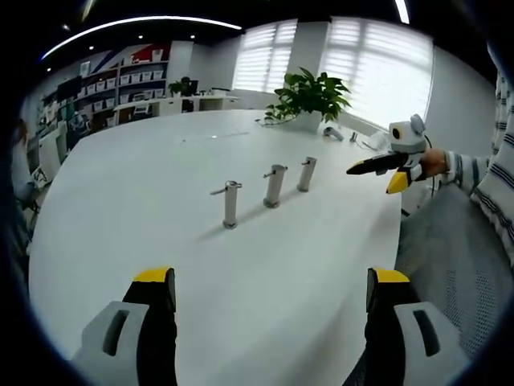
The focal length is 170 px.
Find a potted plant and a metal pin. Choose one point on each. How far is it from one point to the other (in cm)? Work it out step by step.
Potted plant: at (309, 100), depth: about 74.3 cm
Metal pin: at (277, 172), depth: about 23.2 cm
Difference in the image plane: about 49.4 cm
Depth difference = 74.3 - 23.2 = 51.1 cm
Straight-line distance = sqrt(difference in the image plane^2 + depth difference^2) = sqrt(49.4^2 + 51.1^2) = 71.1 cm
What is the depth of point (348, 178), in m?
0.426
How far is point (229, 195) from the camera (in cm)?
18.6
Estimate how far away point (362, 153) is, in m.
0.749
